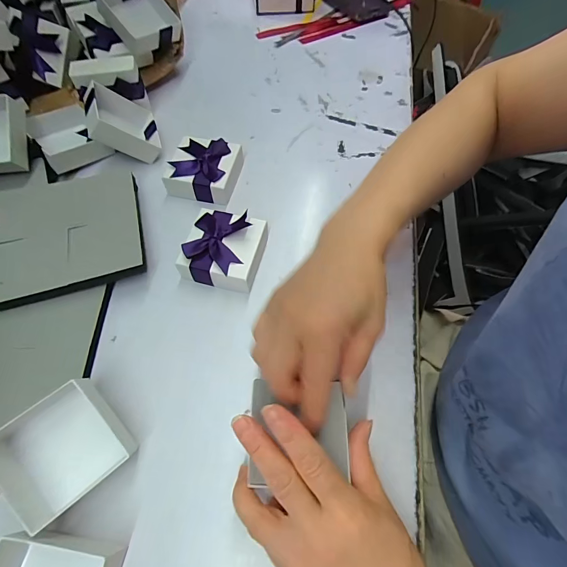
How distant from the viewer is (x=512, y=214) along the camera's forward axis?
20.31 inches

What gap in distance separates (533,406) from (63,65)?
0.59 m

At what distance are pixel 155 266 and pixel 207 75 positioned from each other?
0.32 meters

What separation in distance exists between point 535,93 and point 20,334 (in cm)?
43.5

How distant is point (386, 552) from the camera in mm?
178

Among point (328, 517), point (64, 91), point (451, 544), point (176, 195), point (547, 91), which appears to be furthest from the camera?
point (64, 91)

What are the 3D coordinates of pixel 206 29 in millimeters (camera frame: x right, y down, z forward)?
(-123, -406, 536)

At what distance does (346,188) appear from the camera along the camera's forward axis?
39.1 centimetres

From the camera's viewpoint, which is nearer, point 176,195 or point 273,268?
point 273,268

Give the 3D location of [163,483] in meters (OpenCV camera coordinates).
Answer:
(-0.088, 0.147, 0.246)

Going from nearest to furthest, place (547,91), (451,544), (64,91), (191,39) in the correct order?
(547,91) < (451,544) < (64,91) < (191,39)

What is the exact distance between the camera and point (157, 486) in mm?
244

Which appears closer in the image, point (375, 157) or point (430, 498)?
point (430, 498)

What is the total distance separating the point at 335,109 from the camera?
456 millimetres

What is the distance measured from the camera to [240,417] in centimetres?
20.8

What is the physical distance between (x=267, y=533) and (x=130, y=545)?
105mm

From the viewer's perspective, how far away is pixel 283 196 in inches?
14.97

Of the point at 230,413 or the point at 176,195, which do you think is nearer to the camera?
the point at 230,413

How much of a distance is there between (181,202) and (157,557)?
1.037 ft

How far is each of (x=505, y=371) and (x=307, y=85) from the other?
0.45 metres

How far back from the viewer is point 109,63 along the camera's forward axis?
14.79 inches

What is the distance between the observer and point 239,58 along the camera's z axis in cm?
50.7

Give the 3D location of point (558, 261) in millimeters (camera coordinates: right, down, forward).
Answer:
(145, -11, 176)
